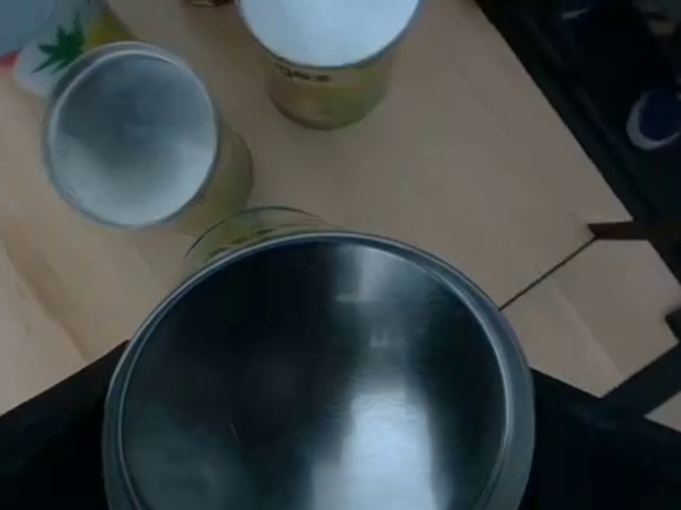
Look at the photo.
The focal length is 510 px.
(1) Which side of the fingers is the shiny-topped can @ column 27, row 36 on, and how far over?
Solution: Left: 11.0 cm
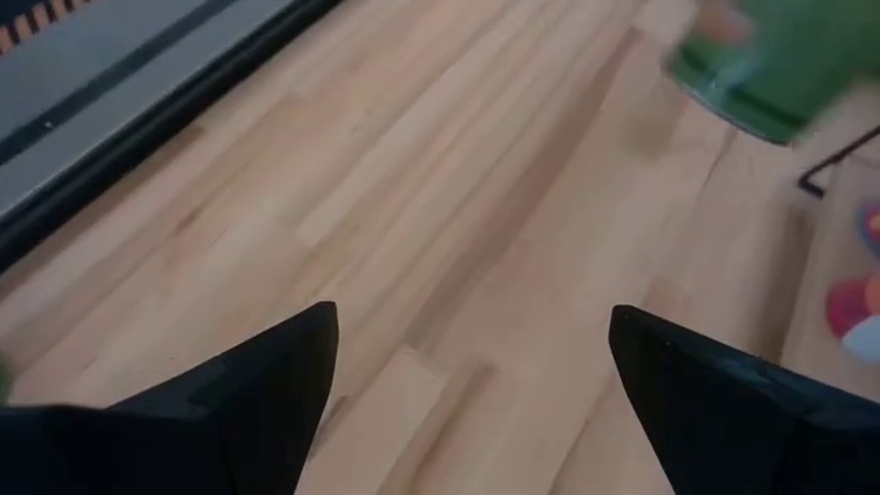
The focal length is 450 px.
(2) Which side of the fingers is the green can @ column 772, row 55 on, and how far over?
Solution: Right: 11.8 cm
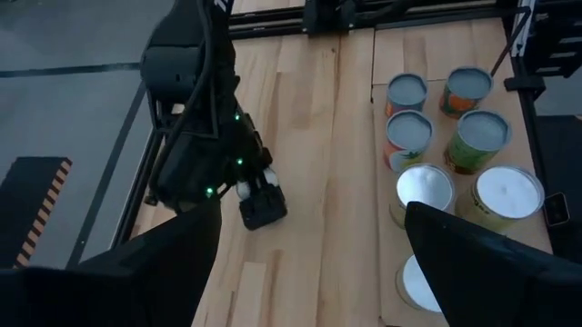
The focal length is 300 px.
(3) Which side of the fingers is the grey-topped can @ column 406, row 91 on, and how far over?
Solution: Right: 17.4 cm
